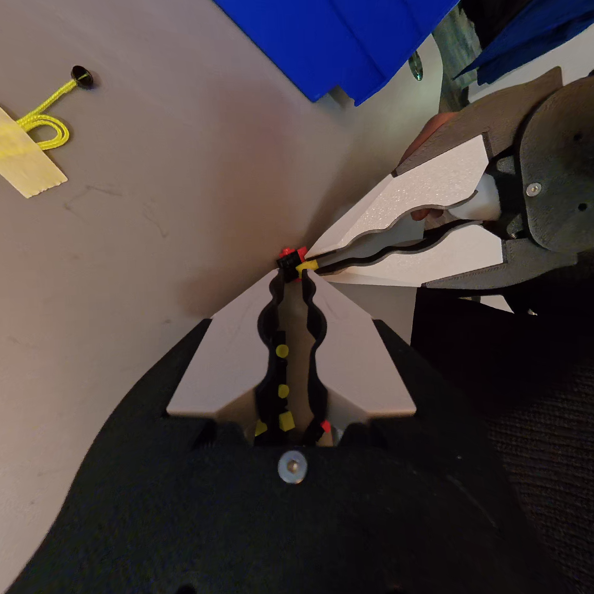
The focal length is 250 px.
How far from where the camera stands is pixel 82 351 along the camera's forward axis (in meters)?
0.10

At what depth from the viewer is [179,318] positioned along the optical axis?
0.12 metres

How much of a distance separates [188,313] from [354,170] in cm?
17.8

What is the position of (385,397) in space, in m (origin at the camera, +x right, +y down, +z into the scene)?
(0.024, 0.027, 0.068)

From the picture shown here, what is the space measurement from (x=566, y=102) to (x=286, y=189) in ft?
0.44

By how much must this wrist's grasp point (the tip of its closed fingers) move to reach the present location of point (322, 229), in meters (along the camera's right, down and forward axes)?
(0.019, -0.036, 0.034)

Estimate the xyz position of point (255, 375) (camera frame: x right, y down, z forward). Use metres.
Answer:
(-0.012, 0.023, 0.074)

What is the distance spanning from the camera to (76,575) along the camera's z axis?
38 mm

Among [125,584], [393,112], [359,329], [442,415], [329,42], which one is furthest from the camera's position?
[393,112]

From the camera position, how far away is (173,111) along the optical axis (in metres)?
0.13

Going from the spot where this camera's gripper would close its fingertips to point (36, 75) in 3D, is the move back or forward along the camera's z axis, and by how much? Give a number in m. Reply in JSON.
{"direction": "back", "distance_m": 0.057}

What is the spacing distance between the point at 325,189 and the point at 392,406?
0.17 metres

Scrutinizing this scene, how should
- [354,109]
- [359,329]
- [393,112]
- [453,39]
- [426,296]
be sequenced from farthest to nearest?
[453,39] → [426,296] → [393,112] → [354,109] → [359,329]

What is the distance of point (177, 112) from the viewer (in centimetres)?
12.7

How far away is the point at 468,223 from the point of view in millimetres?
127

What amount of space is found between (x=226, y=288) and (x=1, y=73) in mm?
113

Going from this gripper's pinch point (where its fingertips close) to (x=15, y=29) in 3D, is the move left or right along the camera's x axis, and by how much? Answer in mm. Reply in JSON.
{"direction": "left", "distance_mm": 105}

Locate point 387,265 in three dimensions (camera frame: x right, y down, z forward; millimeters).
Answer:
(51, -18, 140)

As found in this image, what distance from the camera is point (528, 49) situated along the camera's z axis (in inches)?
51.08

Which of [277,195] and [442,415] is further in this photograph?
[277,195]

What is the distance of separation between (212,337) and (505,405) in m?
0.23

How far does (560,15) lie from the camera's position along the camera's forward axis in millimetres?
1155

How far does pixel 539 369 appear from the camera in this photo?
20.3cm

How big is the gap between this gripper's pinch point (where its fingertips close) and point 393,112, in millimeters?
225

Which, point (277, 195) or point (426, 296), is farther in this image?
point (426, 296)

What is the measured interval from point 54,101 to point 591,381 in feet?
1.15

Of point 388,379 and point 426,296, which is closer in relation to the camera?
point 388,379
